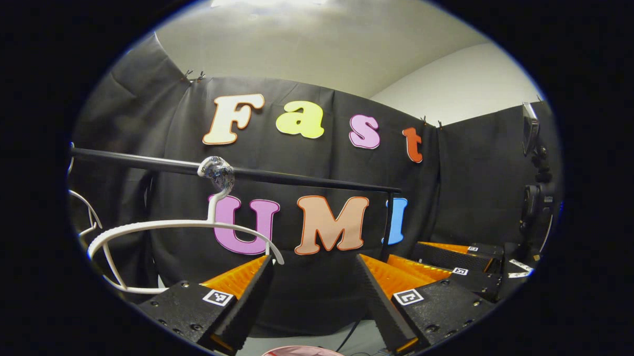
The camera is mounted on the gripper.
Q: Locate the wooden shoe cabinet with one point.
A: I can't tell, because I don't see any wooden shoe cabinet.
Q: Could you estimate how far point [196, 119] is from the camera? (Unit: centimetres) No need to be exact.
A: About 61 cm
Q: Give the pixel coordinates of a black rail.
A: [292, 179]
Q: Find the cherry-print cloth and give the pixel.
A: I can't answer that: there isn't a cherry-print cloth in the photo.
